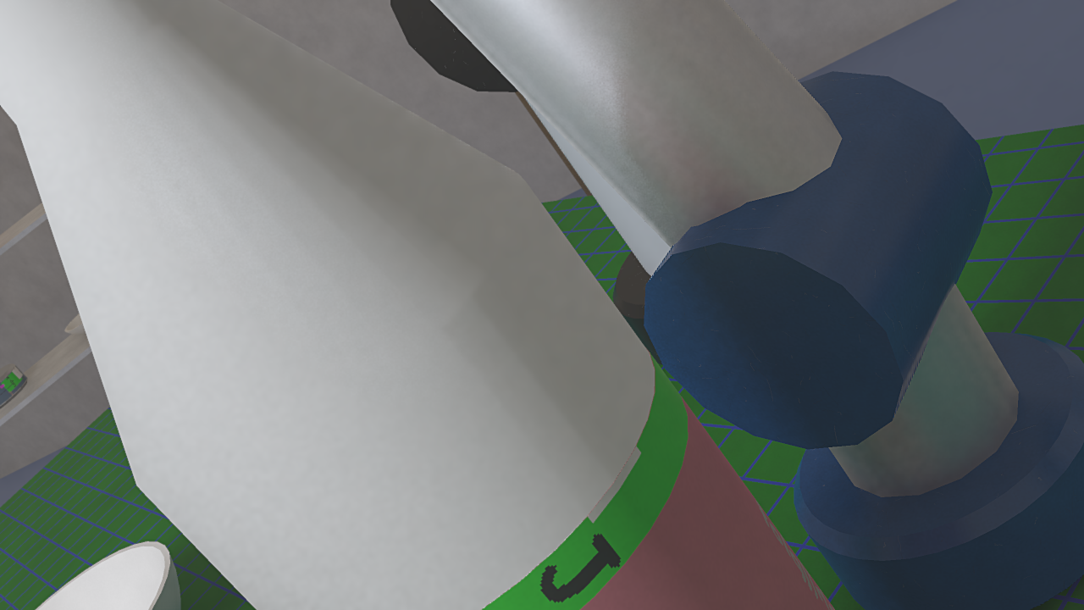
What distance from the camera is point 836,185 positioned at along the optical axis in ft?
0.96

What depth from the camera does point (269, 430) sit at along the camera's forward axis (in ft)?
0.55

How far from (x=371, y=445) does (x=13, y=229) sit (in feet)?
6.18

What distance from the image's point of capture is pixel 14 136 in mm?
3229

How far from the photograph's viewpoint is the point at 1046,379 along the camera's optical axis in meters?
0.33

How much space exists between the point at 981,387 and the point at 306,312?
207 millimetres

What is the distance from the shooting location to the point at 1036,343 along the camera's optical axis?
34.5 centimetres

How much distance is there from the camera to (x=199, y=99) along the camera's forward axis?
169 millimetres

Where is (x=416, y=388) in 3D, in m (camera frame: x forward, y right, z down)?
(0.168, -0.017, 0.011)

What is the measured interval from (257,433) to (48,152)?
0.05 m

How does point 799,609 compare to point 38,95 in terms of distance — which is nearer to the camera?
point 38,95

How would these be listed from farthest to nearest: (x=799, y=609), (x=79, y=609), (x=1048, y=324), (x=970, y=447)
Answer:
(x=79, y=609) > (x=1048, y=324) > (x=970, y=447) > (x=799, y=609)

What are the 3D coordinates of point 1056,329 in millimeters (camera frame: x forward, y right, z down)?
(403, 162, 8)

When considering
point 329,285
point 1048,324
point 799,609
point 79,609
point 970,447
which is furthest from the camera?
point 79,609

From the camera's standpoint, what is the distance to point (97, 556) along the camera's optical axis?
2.536ft

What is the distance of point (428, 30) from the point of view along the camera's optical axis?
46.7 centimetres

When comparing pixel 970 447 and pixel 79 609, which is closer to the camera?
pixel 970 447

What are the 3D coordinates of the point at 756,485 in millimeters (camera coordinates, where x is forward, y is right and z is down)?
(431, 73, 61)

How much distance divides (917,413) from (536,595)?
16.2cm

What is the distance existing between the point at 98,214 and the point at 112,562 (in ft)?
1.65

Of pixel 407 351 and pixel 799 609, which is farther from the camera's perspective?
pixel 799 609

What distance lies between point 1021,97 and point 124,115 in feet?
6.69

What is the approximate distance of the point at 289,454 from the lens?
0.17m
